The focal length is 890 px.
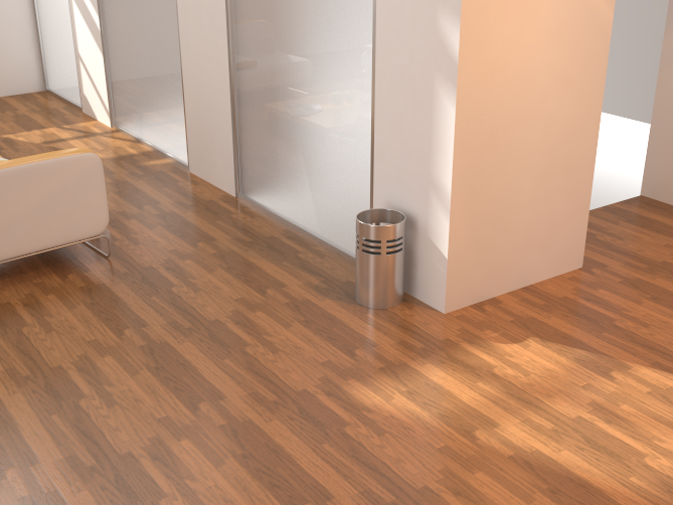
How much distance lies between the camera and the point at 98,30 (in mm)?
7505

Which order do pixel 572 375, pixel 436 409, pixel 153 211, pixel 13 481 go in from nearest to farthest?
pixel 13 481 < pixel 436 409 < pixel 572 375 < pixel 153 211

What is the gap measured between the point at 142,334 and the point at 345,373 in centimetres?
104

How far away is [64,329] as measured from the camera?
14.1 ft

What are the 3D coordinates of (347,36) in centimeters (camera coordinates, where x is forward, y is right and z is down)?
(464, 6, -111)

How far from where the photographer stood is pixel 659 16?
24.6 ft

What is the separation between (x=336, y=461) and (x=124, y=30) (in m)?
4.84

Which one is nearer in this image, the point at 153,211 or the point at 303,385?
the point at 303,385

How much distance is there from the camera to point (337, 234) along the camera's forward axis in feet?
16.9

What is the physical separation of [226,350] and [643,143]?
7592 millimetres

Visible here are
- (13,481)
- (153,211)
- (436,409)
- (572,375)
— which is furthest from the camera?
(153,211)

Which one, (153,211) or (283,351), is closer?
(283,351)

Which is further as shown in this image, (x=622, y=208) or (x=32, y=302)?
(x=622, y=208)

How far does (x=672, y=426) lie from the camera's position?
3544 mm

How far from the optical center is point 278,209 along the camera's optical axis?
5661 mm

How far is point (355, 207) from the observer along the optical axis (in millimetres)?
4931

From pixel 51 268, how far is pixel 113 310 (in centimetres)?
71

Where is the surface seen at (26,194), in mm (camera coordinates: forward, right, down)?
(4633, -1621, -302)

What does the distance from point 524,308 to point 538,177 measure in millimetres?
660

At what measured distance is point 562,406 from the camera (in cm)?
367

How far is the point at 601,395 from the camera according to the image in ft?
12.3

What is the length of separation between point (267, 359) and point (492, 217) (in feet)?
4.35

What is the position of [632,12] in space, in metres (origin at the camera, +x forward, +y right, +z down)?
(7.71, 2.50, -2.03)
